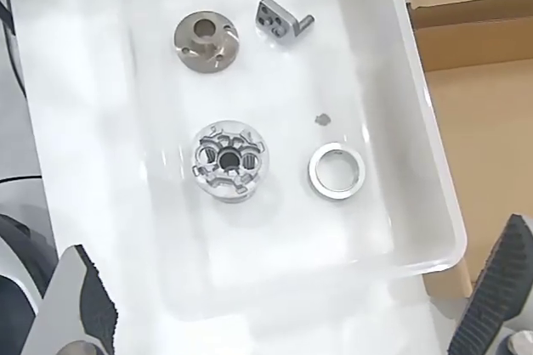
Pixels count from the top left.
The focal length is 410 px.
> What would you say the width of the flanged hub is in centimeters? Round it.
5 cm
> Checking: how far is the gear-like disc from my camera right now in centimeters? Round it.
31 cm
> What is the distance between the camera and the bracket in centimeters? Round it.
36 cm
